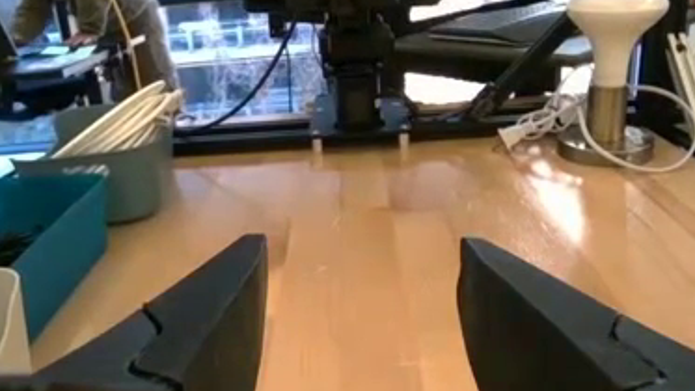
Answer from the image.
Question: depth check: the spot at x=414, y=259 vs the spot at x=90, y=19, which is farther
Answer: The spot at x=90, y=19

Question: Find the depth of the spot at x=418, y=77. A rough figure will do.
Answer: 1.06 meters

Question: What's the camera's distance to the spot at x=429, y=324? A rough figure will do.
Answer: 0.41 meters

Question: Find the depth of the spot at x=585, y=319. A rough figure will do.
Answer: 0.08 meters

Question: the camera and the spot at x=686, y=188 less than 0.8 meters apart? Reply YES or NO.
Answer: YES

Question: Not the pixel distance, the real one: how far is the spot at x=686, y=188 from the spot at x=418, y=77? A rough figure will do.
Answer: 0.55 meters

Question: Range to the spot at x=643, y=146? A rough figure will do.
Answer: 0.65 meters

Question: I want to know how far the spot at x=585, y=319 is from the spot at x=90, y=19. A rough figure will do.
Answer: 2.50 meters

